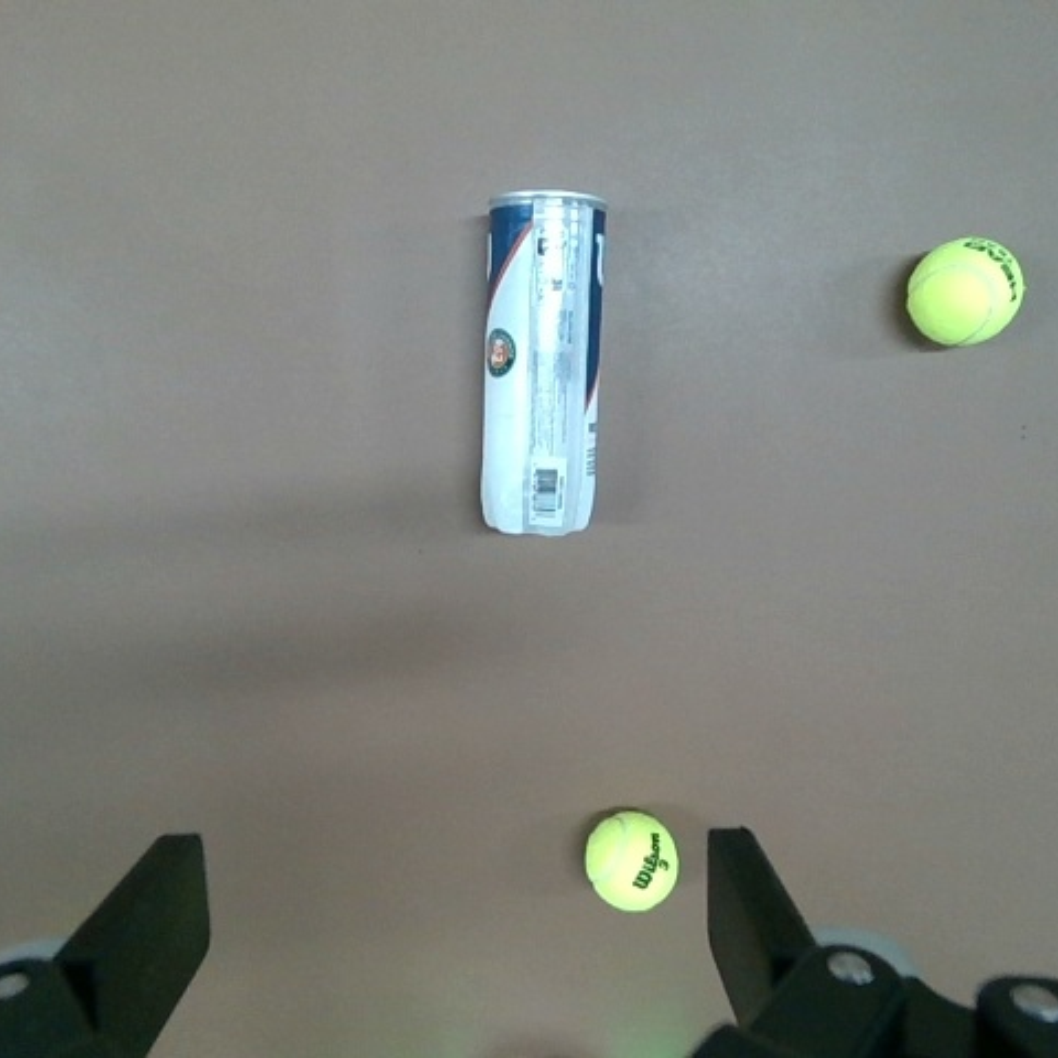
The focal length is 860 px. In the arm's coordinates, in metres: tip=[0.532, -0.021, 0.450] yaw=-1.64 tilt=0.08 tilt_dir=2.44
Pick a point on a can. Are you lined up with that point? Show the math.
Can: at (545, 362)
Going straight down, the gripper lands at: (519, 515)
Gap right in the picture ≈ 0.017 m
Gap up in the picture ≈ 0.096 m
Picture right, in the arm's axes = (cos(yaw), sin(yaw)) = (cos(-1.64), sin(-1.64)) = (-0.069, -0.998)
Picture up, in the arm's axes = (-sin(yaw), cos(yaw)) = (0.998, -0.069)
Move = gap right × picture right + gap up × picture up = 0.017 × (-0.069, -0.998) + 0.096 × (0.998, -0.069) = (0.095, -0.024) m
New position = tip + move = (0.532, -0.021) + (0.095, -0.024) = (0.627, -0.045) m
Distance to move = √(0.095² + (-0.024)²) = 0.098 m
Lined up (within 0.02 m)? 0.098 ≥ 0.02, so no
